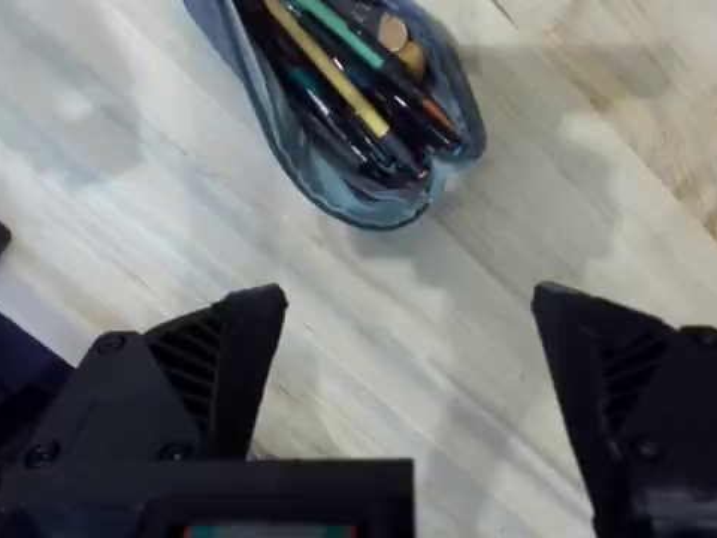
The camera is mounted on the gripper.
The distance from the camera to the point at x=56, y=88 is 417 mm.
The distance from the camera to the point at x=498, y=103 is 374 mm.
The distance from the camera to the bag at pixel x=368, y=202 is 345 mm.
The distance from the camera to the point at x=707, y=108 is 354 mm.
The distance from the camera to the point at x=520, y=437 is 464 mm.
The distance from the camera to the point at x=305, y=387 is 476 mm.
